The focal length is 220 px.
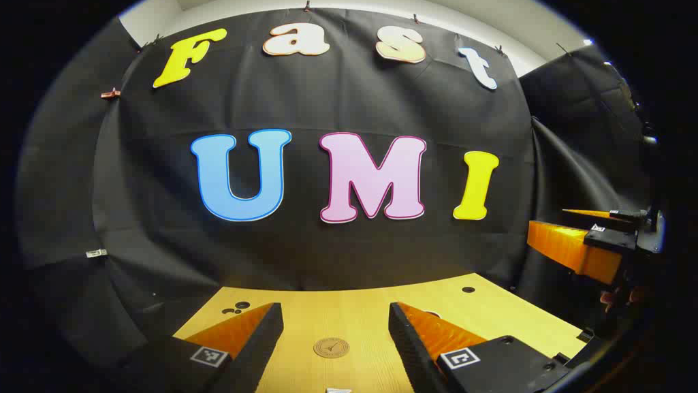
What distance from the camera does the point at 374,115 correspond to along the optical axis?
660 millimetres

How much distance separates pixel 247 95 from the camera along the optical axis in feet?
1.91

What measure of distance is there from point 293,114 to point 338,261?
566 millimetres

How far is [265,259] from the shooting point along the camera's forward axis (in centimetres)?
67.8

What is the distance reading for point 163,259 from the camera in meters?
0.56

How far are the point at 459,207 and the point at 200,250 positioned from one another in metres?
0.97

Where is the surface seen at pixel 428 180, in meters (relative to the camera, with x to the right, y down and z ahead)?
(0.274, -0.063, 0.714)

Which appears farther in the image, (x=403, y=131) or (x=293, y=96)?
(x=403, y=131)

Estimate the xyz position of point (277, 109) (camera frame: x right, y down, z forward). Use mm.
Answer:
(-219, -314, 609)

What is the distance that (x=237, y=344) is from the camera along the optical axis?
0.08m

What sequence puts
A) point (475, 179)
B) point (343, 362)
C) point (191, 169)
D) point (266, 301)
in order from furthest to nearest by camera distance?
point (475, 179)
point (266, 301)
point (191, 169)
point (343, 362)

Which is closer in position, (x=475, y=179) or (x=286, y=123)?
(x=286, y=123)

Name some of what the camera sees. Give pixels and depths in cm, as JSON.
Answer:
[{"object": "round coaster", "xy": [332, 347], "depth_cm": 43.0}, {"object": "wooden desktop", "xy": [374, 306], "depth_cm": 64.6}]

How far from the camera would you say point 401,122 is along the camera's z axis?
0.67 m

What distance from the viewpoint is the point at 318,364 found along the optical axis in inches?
14.17

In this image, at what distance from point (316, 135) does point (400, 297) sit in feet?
2.28

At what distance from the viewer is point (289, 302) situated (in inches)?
25.96

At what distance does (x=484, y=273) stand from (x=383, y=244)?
592 mm
